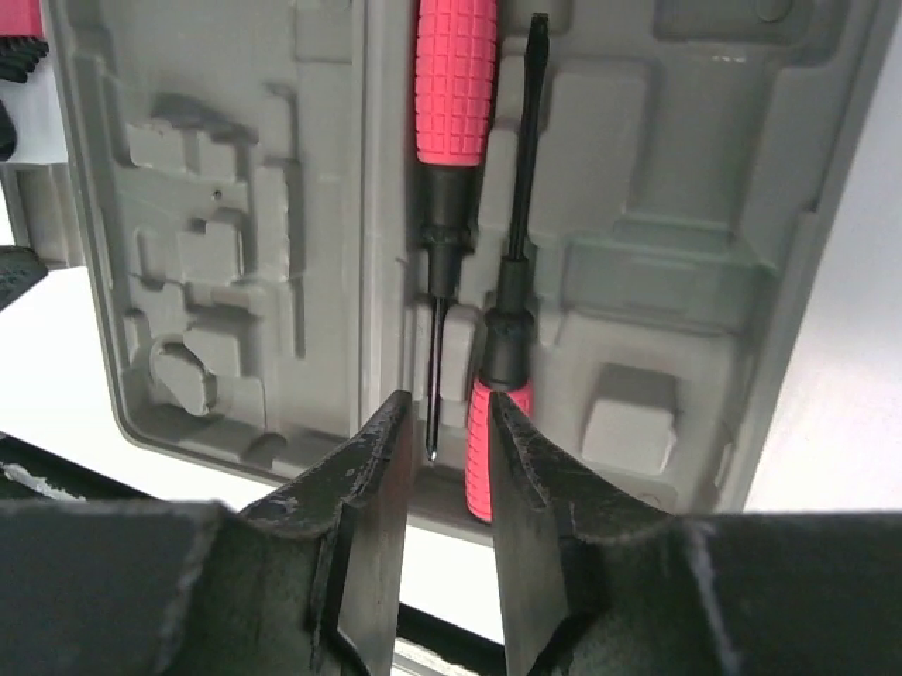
[request] What is the distance that the fingertips are from the case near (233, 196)? Answer in mm. Leave out the unit.
[reply] 120
[request] From the jaws, how far left or right is the thin screwdriver near (509, 320)? Answer in mm. Leave out the unit. Count left as positive.
[reply] -19
